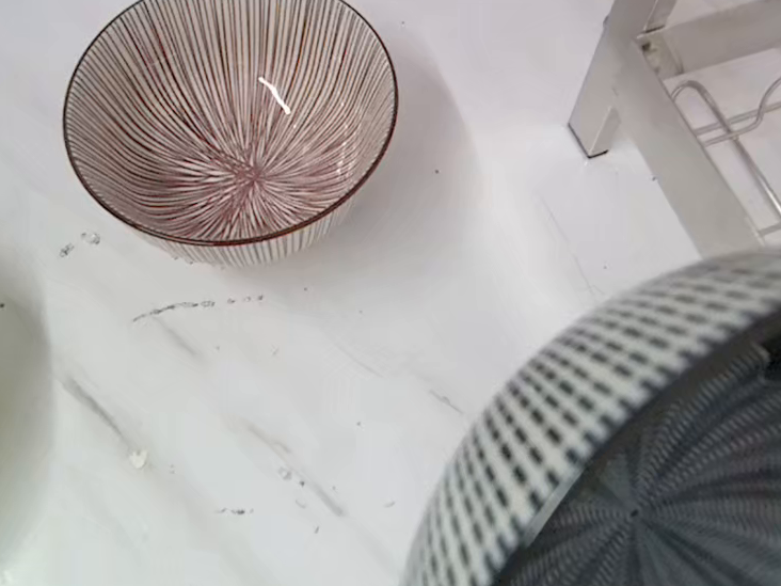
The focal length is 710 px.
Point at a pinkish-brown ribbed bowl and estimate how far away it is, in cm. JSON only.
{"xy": [227, 123], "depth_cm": 29.7}
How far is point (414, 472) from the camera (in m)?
0.248
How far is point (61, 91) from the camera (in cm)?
32.2
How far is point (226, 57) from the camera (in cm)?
29.2
